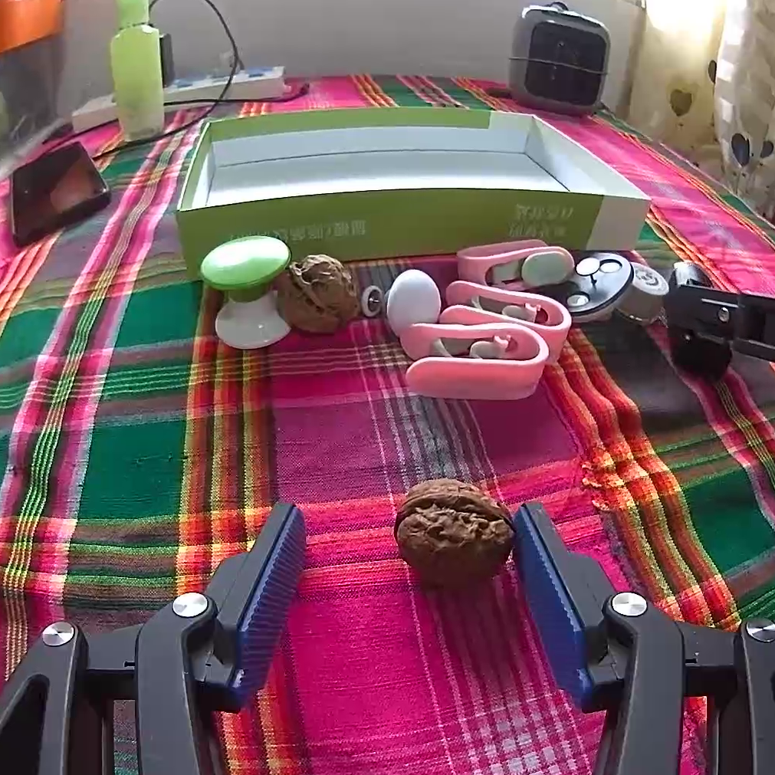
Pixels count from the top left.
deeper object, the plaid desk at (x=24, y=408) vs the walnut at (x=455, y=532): The plaid desk.
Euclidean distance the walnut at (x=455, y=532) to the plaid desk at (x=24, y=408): 7 inches.
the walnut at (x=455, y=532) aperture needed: 1 inch.
